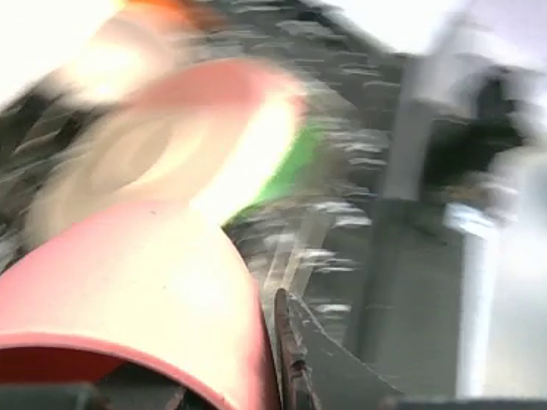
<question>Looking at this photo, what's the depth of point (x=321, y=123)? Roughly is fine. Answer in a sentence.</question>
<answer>Its depth is about 0.66 m.</answer>
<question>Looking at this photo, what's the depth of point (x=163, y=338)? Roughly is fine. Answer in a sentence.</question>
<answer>Its depth is about 0.08 m.</answer>
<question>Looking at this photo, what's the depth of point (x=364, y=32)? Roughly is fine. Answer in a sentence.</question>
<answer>Its depth is about 0.74 m.</answer>
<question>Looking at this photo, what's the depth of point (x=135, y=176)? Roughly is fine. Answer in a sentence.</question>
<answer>Its depth is about 0.38 m.</answer>
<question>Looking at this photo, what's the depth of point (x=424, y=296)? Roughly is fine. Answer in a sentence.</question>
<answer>Its depth is about 0.62 m.</answer>
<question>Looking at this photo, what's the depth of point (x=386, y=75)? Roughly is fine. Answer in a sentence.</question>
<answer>Its depth is about 0.75 m.</answer>
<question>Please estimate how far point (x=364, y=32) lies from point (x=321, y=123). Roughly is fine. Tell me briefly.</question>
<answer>Somewhere around 0.16 m.</answer>
